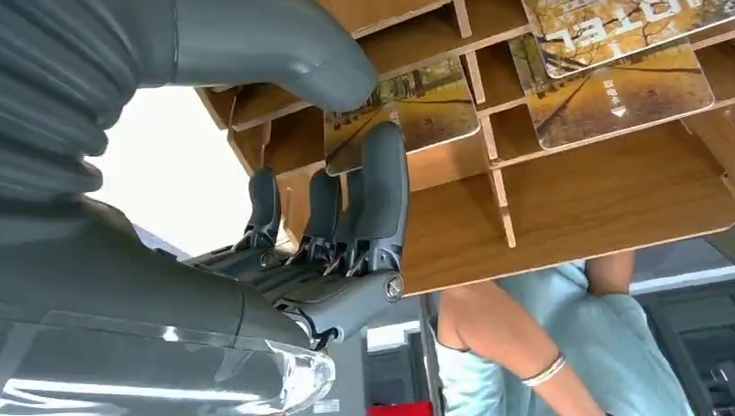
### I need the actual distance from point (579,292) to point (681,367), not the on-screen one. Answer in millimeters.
2812mm

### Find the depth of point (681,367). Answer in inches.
106.5in

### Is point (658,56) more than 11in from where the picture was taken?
No

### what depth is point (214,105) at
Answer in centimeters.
15.2cm

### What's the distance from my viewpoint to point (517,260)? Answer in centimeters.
19.2cm

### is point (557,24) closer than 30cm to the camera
Yes

